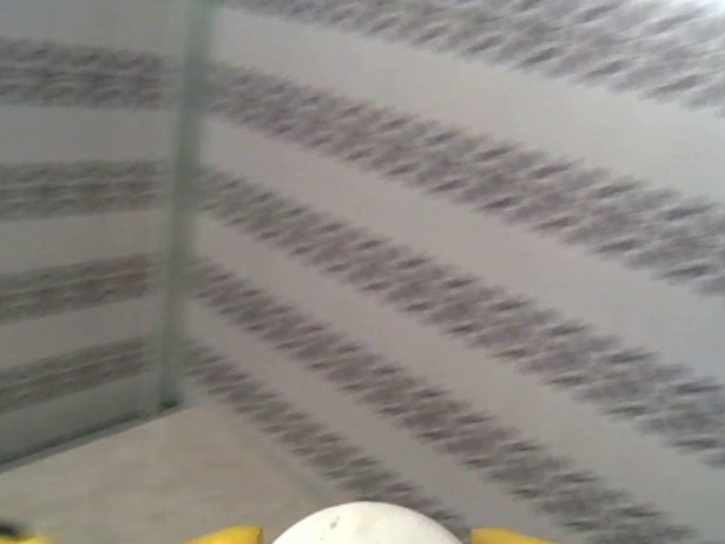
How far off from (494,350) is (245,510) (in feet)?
1.274

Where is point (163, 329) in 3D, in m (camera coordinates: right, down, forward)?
(-0.304, 0.088, 0.979)

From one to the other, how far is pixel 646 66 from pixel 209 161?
1.852 ft

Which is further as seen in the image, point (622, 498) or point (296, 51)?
point (296, 51)

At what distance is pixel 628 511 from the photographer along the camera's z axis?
58.6 centimetres

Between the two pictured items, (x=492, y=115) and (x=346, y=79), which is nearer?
(x=492, y=115)

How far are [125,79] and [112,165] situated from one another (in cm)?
10.7

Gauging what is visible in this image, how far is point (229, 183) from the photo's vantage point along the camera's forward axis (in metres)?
0.870

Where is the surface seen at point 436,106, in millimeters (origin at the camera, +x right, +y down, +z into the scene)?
(73, -164, 657)

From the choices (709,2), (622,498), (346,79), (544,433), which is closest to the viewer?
(709,2)

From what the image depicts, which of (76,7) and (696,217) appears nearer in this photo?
(696,217)

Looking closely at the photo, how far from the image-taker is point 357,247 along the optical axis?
749mm

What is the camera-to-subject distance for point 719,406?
0.527 metres

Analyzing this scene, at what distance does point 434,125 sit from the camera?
66.1 cm

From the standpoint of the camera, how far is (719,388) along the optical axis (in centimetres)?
52.5

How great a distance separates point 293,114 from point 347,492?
18.72 inches

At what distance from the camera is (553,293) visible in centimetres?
60.7

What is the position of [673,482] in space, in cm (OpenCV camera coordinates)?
(27.3, 18.5, 55.7)

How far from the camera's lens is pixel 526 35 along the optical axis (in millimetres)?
589

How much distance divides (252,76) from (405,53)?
229 millimetres

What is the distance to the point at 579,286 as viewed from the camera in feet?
1.936

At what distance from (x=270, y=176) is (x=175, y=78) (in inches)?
7.30

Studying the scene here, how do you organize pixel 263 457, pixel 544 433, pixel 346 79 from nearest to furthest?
pixel 544 433
pixel 346 79
pixel 263 457
